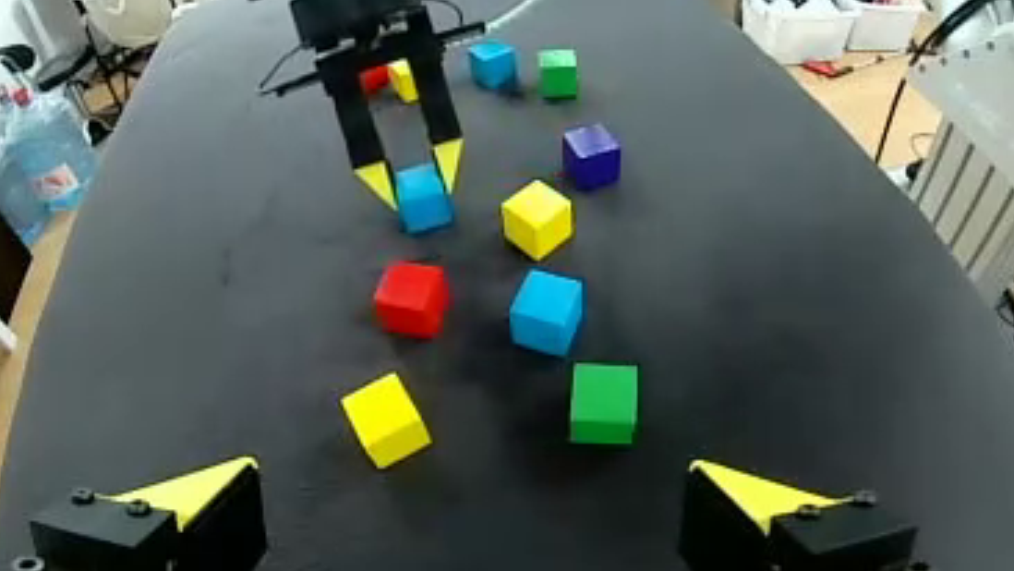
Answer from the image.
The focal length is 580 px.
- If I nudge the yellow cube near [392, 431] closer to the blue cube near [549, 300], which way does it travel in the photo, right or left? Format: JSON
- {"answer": "right"}
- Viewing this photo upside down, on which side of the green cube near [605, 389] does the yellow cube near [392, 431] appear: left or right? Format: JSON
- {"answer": "right"}
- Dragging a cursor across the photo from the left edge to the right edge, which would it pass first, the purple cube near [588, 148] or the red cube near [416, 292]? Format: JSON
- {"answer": "the red cube"}
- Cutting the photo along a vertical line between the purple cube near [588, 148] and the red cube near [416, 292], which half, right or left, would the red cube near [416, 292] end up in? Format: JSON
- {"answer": "left"}
